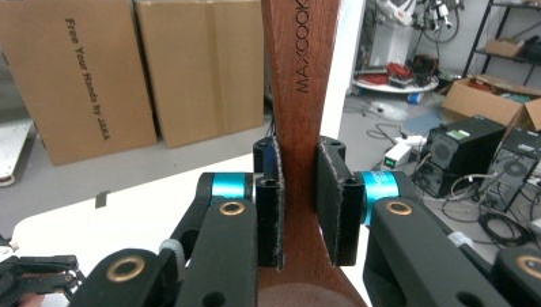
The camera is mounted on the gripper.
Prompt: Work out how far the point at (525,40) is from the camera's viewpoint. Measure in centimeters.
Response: Close to 219.2 cm.

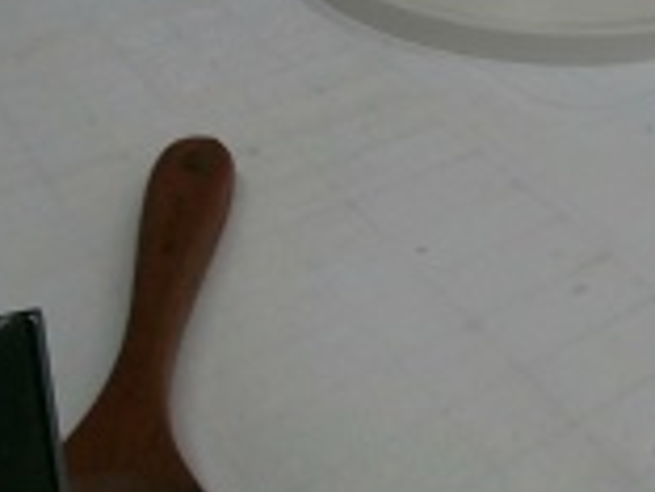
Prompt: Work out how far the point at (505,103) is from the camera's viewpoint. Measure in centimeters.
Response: Close to 30.6 cm.

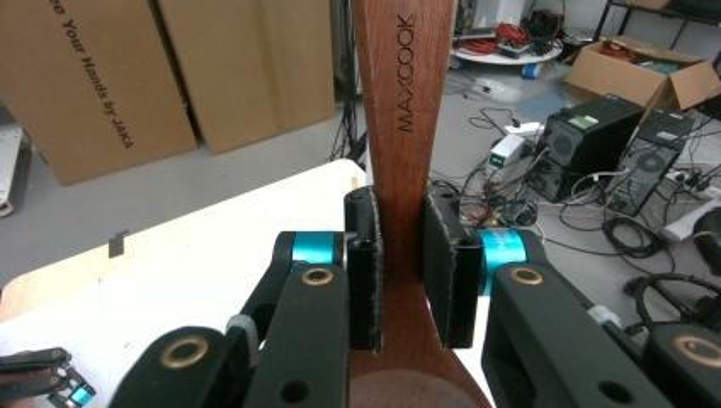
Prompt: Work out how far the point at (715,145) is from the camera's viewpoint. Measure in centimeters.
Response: Close to 177.6 cm.

